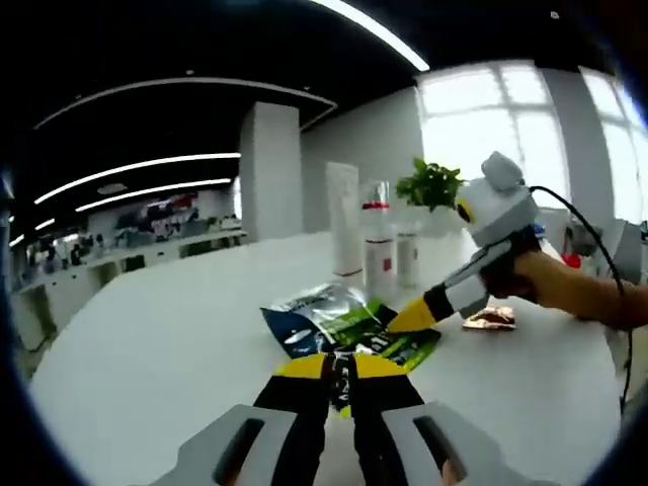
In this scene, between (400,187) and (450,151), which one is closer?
(400,187)

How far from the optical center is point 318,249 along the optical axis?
2.282ft

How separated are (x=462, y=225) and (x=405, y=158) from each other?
185.3cm

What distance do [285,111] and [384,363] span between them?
132.22 inches

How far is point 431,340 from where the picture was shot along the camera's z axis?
0.577 ft

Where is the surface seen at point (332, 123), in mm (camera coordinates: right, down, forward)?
(-30, -2220, 3097)

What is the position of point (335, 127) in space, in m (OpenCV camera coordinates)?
(0.020, -2.110, 3.067)

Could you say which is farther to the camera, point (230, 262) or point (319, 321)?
point (230, 262)

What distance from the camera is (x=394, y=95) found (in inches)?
86.04

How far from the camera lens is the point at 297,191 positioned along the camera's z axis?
2923mm

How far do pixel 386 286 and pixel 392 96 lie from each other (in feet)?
9.807

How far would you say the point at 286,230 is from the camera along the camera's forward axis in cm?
289.8

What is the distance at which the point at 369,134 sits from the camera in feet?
8.675

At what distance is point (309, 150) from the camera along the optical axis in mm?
3652

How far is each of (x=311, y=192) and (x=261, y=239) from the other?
1.514 metres

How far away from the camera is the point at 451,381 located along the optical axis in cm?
12.1

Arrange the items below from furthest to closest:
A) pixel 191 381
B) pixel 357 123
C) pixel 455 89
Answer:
pixel 357 123, pixel 455 89, pixel 191 381

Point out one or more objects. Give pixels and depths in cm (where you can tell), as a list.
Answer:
- tube [344, 218]: 28.6 cm
- table [151, 343]
- small coppery packet [491, 320]: 18.1 cm
- potted plant [431, 184]: 86.8 cm
